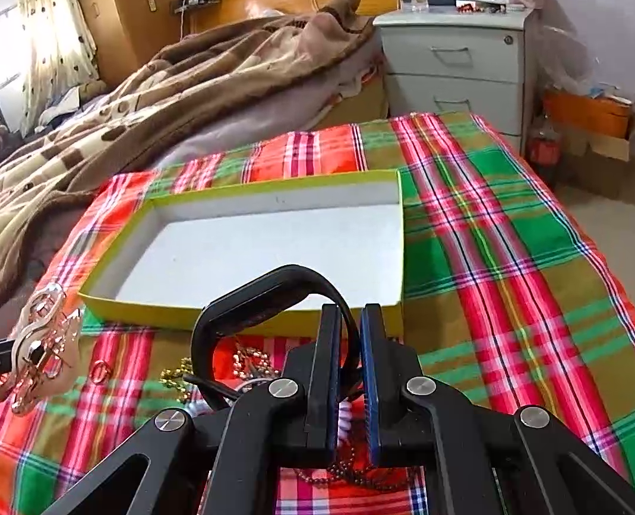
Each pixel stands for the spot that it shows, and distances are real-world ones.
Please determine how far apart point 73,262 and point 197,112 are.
about 435 millimetres
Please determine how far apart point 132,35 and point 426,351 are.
about 2203 millimetres
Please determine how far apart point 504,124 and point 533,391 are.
about 833 millimetres
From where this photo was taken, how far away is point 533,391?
about 172 millimetres
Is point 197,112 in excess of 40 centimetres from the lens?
yes
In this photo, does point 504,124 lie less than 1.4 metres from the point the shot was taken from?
yes
